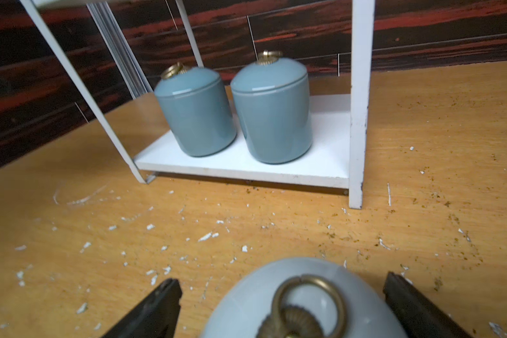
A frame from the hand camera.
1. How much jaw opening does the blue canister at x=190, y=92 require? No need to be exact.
7cm
